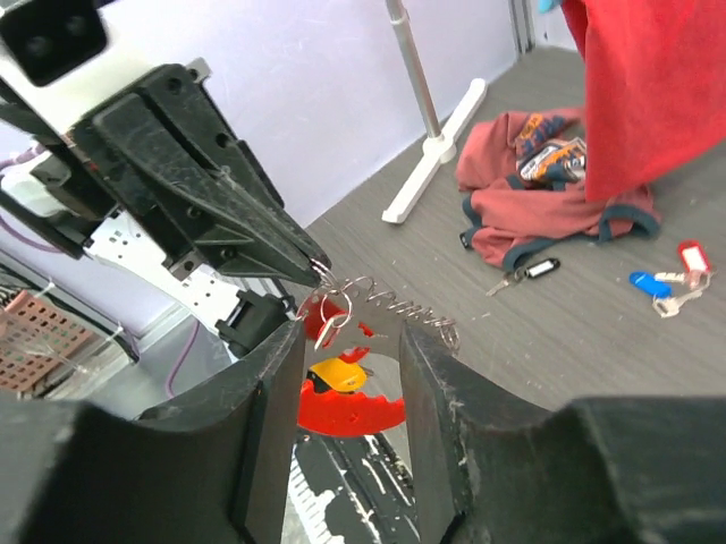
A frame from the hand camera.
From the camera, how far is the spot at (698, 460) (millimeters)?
approximately 32 mm
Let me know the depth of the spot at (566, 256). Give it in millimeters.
approximately 586 mm
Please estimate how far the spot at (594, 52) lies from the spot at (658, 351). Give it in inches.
approximately 12.4 in
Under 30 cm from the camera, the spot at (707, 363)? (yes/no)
no
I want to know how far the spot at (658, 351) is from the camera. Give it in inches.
approximately 18.6 in
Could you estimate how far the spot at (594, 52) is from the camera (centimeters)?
approximately 35.5 cm
